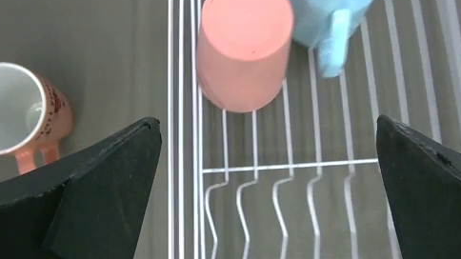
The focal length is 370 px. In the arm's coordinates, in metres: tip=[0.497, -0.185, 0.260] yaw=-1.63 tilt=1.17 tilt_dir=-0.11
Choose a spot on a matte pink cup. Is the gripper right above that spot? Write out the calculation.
Matte pink cup: at (247, 12)
Where the gripper would land: (239, 162)
Gap right in the picture ≈ -0.004 m
Gap up in the picture ≈ 0.085 m
Picture right, in the arm's axes = (cos(yaw), sin(yaw)) = (cos(-1.63), sin(-1.63)) = (-0.059, -0.998)
Picture up, in the arm's axes = (-sin(yaw), cos(yaw)) = (0.998, -0.059)
Move = gap right × picture right + gap up × picture up = -0.004 × (-0.059, -0.998) + 0.085 × (0.998, -0.059) = (0.085, -0.001) m
Target = tip + move = (0.497, -0.185) + (0.085, -0.001) = (0.582, -0.186) m
Distance to move = √(0.085² + (-0.001)²) = 0.085 m
Lined up (within 0.02 m)? 0.085 ≥ 0.02, so no
